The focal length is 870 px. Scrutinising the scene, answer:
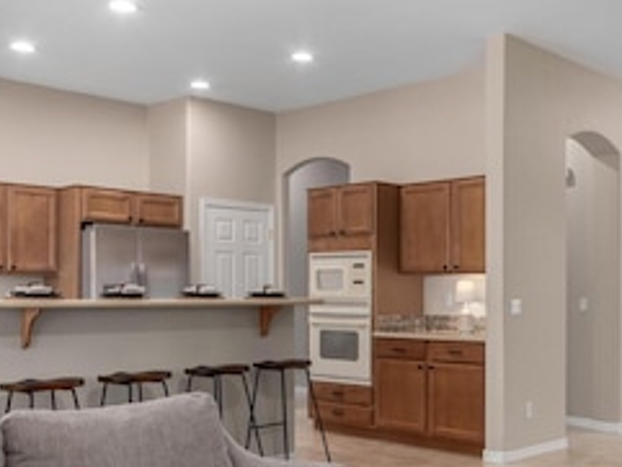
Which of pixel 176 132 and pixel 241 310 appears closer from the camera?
pixel 241 310

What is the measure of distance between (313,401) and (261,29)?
284 centimetres

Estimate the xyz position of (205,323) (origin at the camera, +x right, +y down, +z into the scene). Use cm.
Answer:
(-65, 59, 564)

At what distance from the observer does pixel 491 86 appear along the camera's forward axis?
618 cm

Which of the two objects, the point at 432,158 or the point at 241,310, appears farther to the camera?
the point at 432,158

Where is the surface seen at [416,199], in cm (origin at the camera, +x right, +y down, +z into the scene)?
(91, -28, 732)

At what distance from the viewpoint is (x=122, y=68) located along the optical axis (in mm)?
7380

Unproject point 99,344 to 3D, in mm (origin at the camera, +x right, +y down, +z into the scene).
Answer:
(-1182, 644, 5112)

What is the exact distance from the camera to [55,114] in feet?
26.7

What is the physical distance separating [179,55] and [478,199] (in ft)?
8.38

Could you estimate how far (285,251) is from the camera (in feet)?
30.0

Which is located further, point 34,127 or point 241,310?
point 34,127

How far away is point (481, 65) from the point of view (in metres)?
7.06

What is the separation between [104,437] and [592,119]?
5254mm

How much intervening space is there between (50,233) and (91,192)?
0.53m

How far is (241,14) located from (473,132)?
2.30m

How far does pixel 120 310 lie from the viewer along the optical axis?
5244 mm

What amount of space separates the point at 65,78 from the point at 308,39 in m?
2.46

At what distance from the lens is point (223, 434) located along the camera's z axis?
330cm

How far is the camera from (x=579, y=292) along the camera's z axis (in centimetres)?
787

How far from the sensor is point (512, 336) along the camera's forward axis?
608cm
